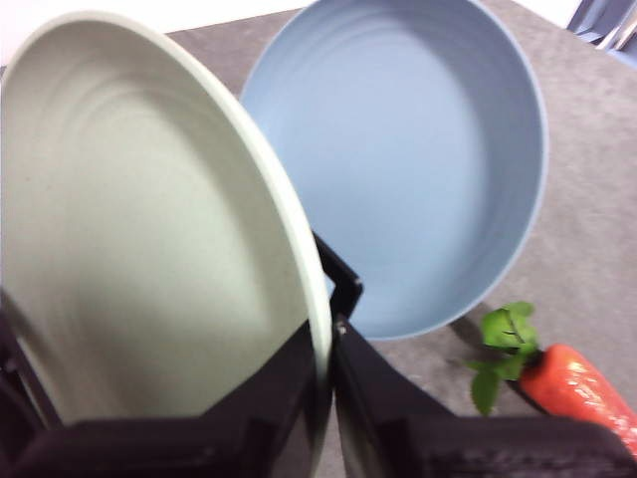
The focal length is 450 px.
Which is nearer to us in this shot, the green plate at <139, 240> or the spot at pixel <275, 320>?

Pretty sure it's the spot at pixel <275, 320>.

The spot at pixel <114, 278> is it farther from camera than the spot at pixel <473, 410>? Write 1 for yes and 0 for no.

0

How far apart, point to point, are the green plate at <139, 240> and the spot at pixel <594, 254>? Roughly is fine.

approx 38 centimeters

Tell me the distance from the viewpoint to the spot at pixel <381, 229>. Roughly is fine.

27 centimeters from the camera.

